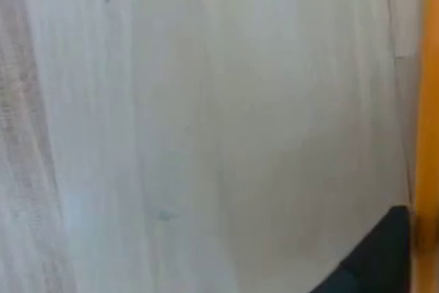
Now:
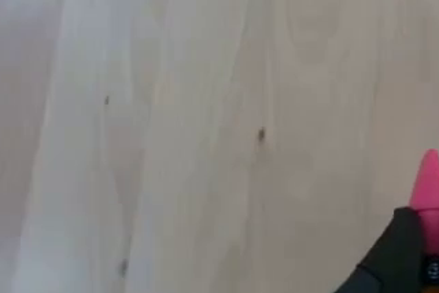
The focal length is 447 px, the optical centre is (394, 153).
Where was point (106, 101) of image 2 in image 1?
out of view
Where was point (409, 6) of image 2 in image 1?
out of view
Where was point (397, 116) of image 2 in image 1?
out of view
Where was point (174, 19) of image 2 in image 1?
out of view
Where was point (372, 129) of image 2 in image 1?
out of view
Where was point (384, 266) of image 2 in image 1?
on the gripper
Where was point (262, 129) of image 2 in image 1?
out of view
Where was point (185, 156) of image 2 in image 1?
out of view
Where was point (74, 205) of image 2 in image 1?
out of view
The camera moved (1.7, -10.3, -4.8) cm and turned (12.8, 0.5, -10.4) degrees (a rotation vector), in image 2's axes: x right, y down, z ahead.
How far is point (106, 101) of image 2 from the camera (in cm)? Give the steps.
Match in image 1: out of view, so can't triangulate
Depth by eye: about 18.7 cm
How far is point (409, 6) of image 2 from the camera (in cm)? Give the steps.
Match in image 1: out of view, so can't triangulate
Depth by eye: about 18.4 cm
